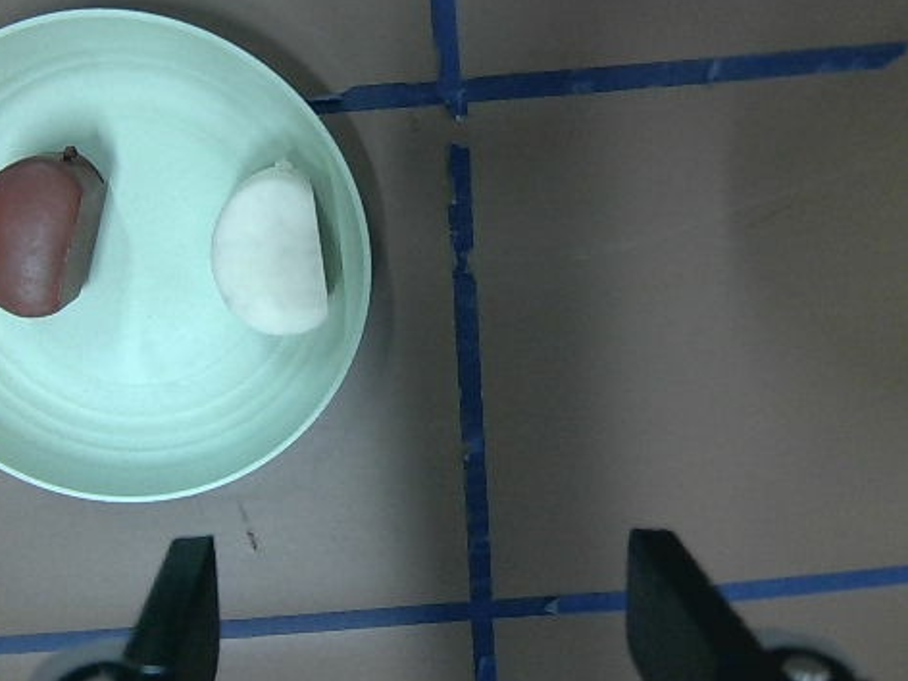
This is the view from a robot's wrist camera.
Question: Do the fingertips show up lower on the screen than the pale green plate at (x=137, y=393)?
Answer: Yes

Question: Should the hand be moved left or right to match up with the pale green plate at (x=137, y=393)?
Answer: Left

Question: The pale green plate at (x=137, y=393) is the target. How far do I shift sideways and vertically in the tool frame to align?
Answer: Left 0.106 meters / down 0.026 meters

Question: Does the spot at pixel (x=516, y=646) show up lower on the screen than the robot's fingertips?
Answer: Yes

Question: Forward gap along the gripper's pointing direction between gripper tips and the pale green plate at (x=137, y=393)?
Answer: 0.222 meters

